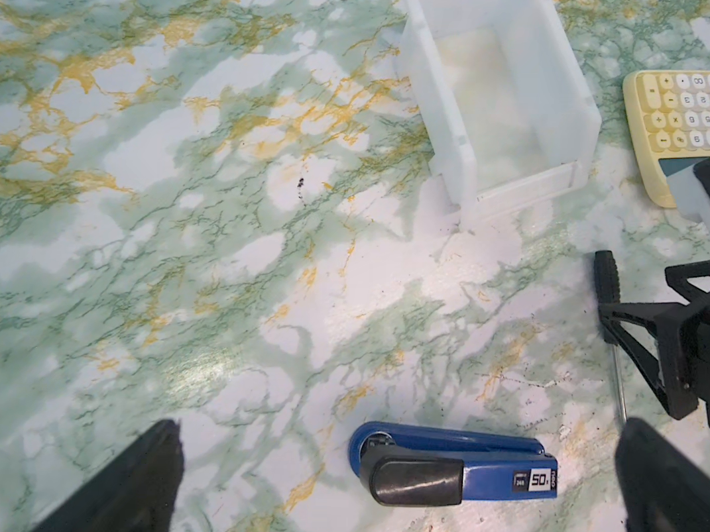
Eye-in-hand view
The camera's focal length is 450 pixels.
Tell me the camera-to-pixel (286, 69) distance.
Somewhere near 375 mm.
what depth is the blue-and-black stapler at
Around 313 mm.
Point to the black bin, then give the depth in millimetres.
I can't tell, because I don't see any black bin.
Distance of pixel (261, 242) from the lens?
The depth is 364 mm.
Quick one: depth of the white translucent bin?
Roughly 306 mm from the viewpoint.
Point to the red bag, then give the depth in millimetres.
This image doesn't seem to have a red bag in it.
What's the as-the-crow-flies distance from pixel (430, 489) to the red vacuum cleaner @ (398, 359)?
No red vacuum cleaner in view, so I can't say.
